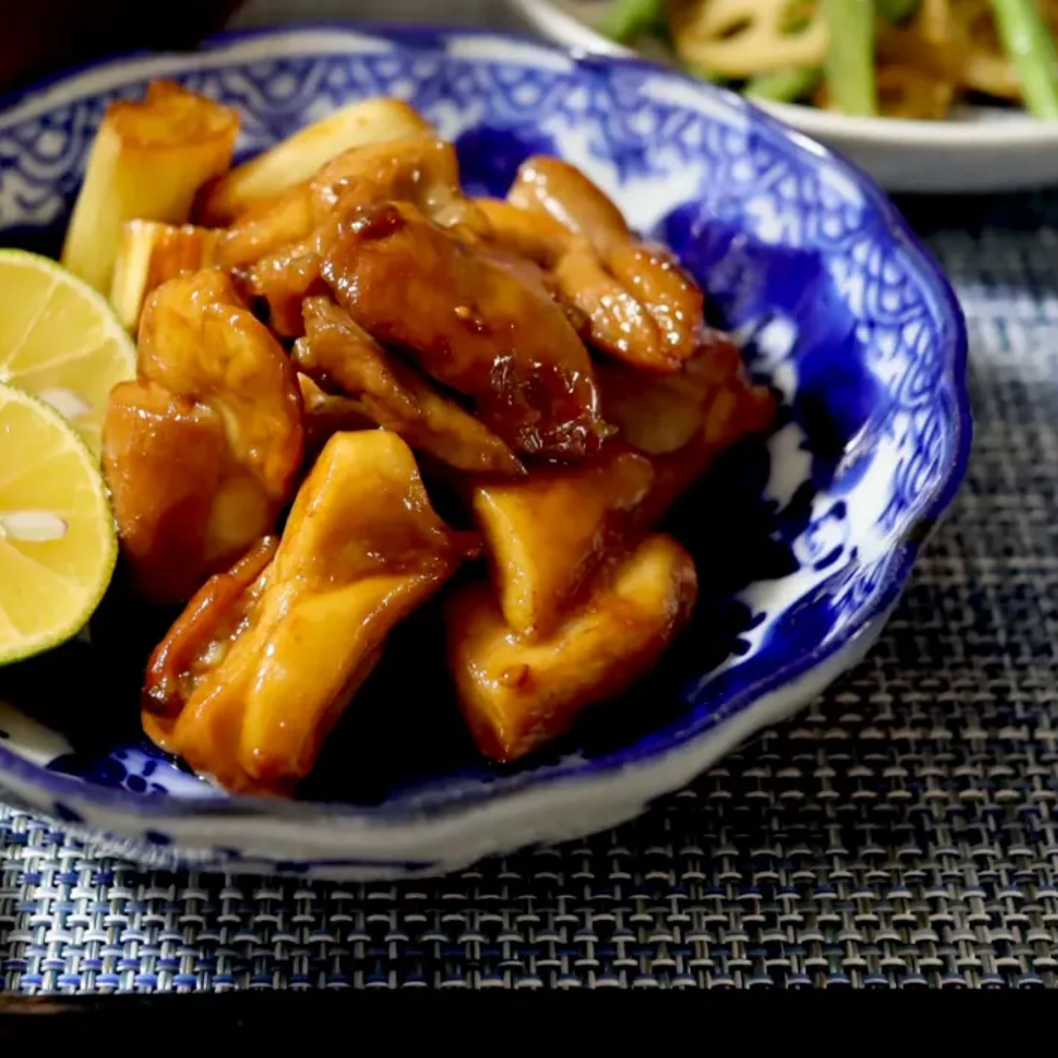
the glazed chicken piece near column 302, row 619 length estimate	4.8 cm.
